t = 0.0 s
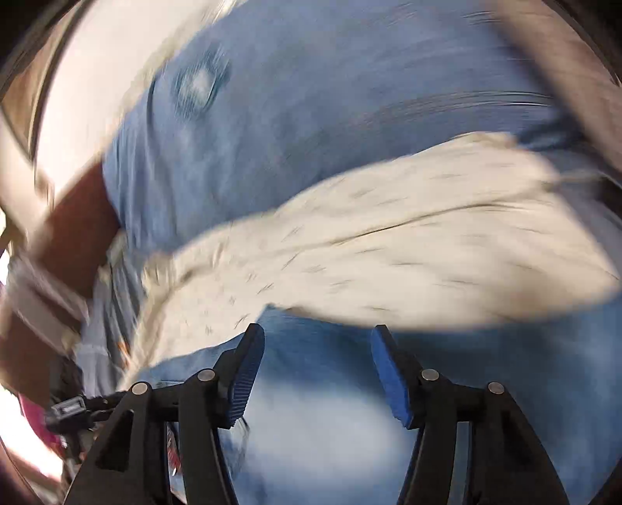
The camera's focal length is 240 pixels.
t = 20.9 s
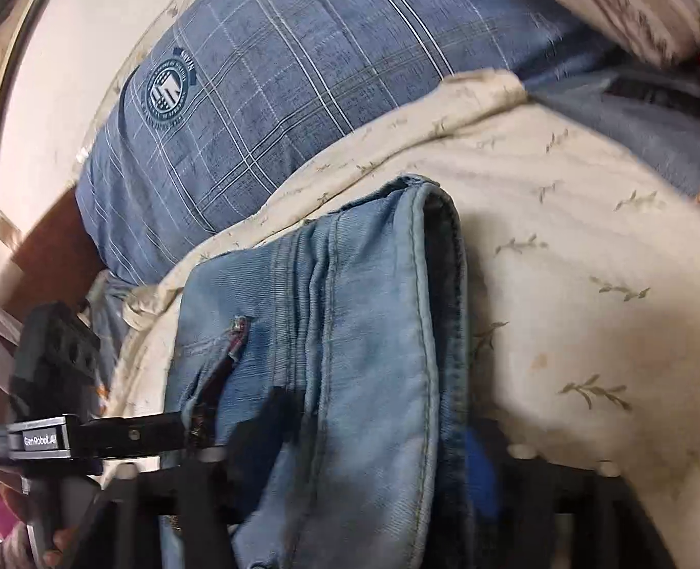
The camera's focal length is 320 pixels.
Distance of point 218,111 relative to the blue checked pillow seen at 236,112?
approx. 3.8 centimeters
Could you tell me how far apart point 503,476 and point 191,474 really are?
approx. 7.9 centimeters
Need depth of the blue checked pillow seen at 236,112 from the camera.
approx. 42.2 centimeters
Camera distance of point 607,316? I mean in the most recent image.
approx. 9.0 centimeters
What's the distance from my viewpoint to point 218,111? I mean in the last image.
approx. 42.7 centimeters
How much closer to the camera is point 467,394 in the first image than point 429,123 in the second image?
18.2 centimeters
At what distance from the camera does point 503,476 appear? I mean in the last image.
approx. 6.1 centimeters
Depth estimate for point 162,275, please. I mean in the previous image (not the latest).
approx. 52.3 centimeters
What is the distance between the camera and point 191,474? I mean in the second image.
approx. 6.2 centimeters
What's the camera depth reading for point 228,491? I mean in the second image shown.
approx. 6.4 centimeters
